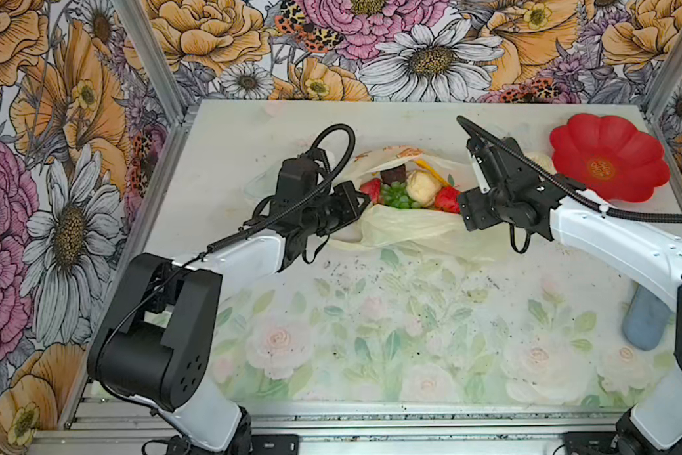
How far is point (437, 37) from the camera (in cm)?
112.4
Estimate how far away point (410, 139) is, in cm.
117.7
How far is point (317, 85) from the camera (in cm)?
123.1
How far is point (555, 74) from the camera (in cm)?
121.1
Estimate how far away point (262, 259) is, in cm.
63.2
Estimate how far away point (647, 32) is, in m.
1.115
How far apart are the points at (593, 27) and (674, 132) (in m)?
0.340
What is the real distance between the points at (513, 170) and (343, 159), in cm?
24.2
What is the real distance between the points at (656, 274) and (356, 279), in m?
0.569
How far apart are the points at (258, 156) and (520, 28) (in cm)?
65.8
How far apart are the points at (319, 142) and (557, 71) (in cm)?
65.9
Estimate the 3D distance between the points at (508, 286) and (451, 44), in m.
0.543
